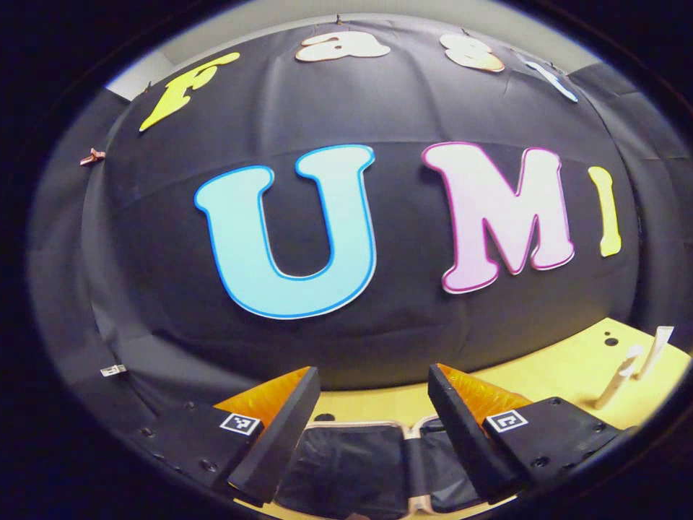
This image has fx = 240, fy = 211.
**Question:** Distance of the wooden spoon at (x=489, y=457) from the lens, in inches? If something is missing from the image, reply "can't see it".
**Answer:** can't see it

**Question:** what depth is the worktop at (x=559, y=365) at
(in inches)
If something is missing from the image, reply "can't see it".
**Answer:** 14.4

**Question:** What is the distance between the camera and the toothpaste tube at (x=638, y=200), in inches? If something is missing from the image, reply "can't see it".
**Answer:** can't see it

